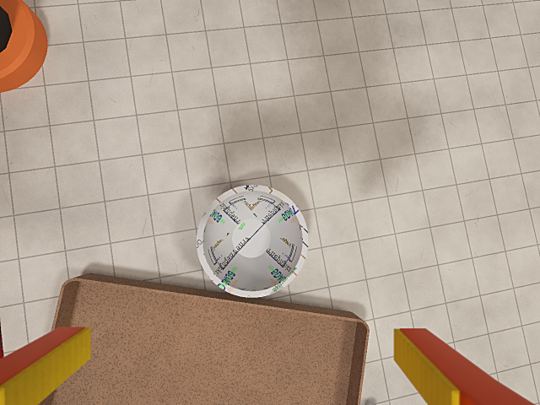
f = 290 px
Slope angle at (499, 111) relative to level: 0 degrees
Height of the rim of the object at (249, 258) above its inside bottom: 39 mm
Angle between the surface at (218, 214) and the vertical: 23 degrees
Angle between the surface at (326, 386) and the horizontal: 0 degrees
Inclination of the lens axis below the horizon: 82 degrees
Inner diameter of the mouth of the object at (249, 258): 76 mm
